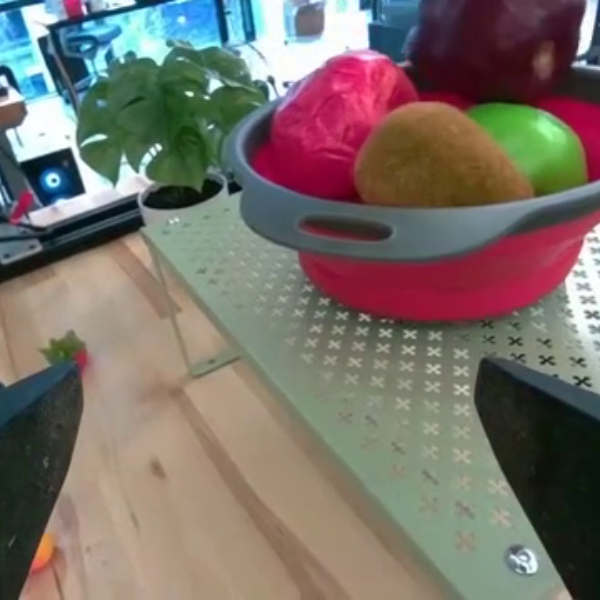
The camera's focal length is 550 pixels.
The perforated stand near [412, 392] sits on which side of the fingers, left or right?
=> right
Forward distance along the gripper's pointing direction, fingertips to the perforated stand near [412, 392], in cm? Number only.
=> 10.1
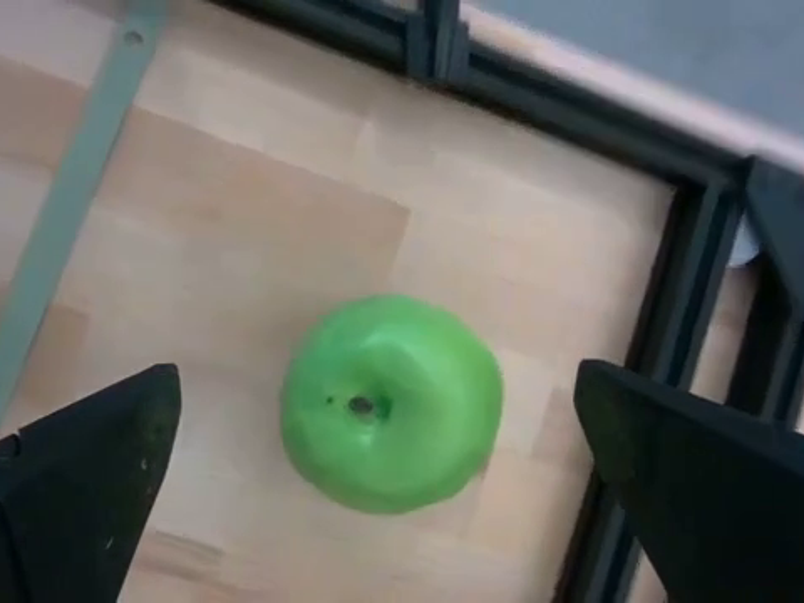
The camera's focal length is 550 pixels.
Forward distance along the gripper's pointing direction, fingertips to the green apple near [391, 402], in cm? Number only.
=> 4.8
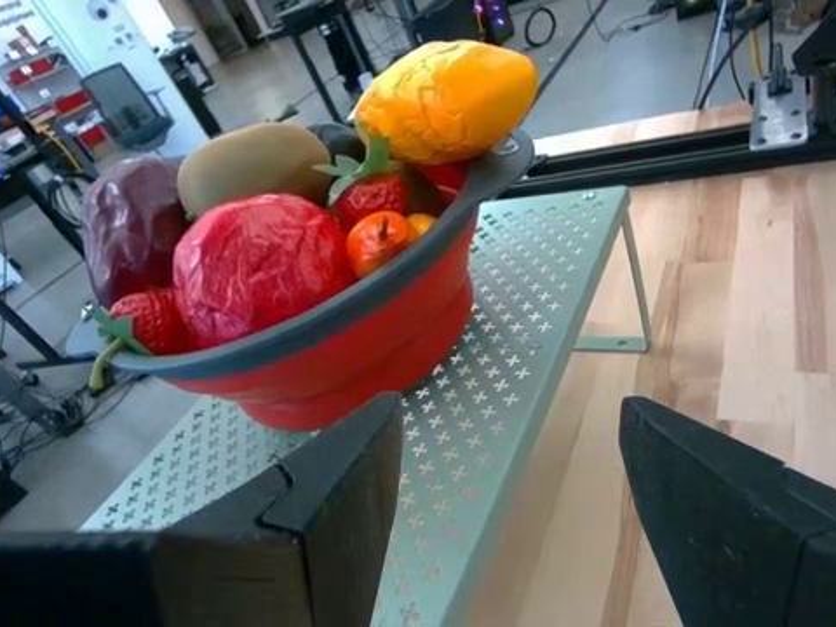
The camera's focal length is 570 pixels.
Forward distance along the gripper's pointing direction, fingertips to the pale green perforated stand near [498, 364], in cm? Number only.
=> 14.7
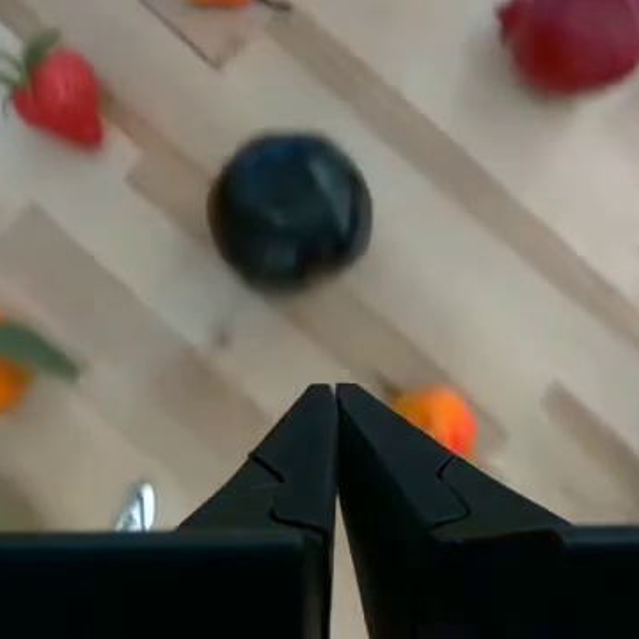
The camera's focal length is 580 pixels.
Forward distance along the gripper's pointing direction, fingertips to the small orange berry near [446, 421], in cm? Number only.
=> 8.6
